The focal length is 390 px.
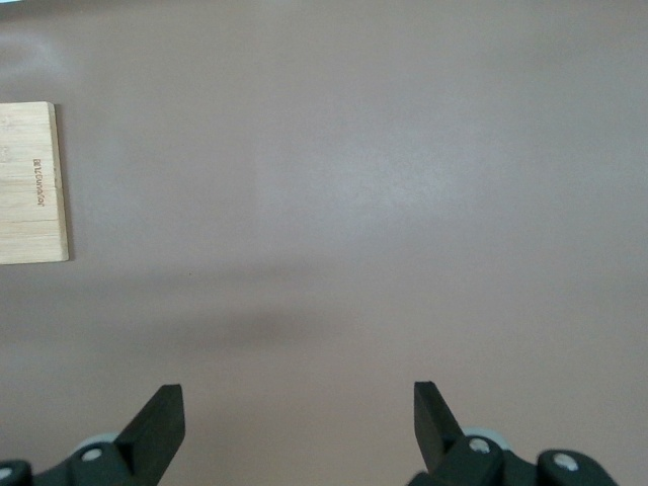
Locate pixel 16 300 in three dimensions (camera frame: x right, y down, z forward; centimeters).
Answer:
(-48.1, 8.6, 60.2)

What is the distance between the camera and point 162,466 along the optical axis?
129 millimetres

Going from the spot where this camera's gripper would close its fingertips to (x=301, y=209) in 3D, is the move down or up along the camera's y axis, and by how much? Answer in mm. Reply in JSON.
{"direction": "up", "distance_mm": 114}

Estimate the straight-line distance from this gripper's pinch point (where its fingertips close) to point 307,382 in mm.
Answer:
477

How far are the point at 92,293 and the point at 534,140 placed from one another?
28.13 inches

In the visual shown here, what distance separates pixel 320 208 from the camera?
594 millimetres

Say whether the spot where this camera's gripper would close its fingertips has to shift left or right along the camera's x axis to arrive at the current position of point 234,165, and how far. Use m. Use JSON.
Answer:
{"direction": "left", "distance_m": 0.128}

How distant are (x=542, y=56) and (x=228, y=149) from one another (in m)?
0.488

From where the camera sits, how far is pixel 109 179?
59.0cm

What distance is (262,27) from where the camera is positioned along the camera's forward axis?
57.4cm

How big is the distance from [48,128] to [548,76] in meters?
0.744

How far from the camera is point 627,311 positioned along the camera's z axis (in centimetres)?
60.6

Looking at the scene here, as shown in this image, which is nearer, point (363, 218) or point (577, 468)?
point (577, 468)

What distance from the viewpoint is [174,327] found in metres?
0.607

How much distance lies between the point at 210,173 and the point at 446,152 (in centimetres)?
35.6

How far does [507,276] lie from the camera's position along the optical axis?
60.2 centimetres

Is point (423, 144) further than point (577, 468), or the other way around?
point (423, 144)

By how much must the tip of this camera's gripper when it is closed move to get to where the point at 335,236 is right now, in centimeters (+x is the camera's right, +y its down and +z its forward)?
(2.5, -7.2, 43.4)

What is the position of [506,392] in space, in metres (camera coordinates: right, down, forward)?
(0.285, 0.234, 0.615)

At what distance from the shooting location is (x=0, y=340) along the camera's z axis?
1.991 ft

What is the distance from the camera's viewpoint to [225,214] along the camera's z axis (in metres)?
0.595

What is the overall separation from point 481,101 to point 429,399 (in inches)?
22.01

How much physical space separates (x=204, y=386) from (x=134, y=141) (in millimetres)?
392

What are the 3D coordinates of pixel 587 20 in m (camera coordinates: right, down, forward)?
(0.385, -0.330, 0.573)
